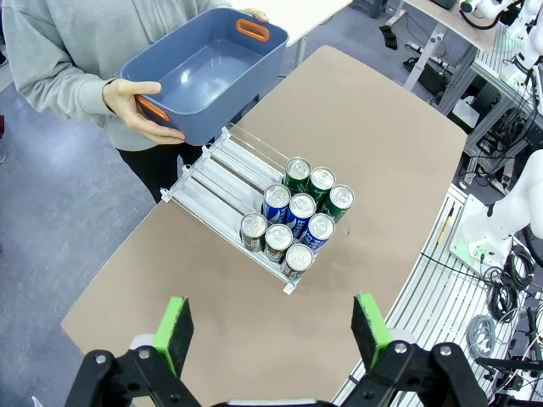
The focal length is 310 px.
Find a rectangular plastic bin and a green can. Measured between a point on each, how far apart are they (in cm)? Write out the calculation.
Rectangular plastic bin: pixel (214, 64), depth ≈ 57.7 cm
Green can: pixel (340, 199), depth ≈ 59.0 cm
Offset across the image ≈ 37.8 cm
Depth offset = 59.0 − 57.7 = 1.3 cm
Distance = √(offset across the image² + depth offset²) = √(37.8² + 1.3²) = 37.8 cm
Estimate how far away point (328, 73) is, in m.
0.916
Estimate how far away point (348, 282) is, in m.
0.669
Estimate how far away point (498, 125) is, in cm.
174.8
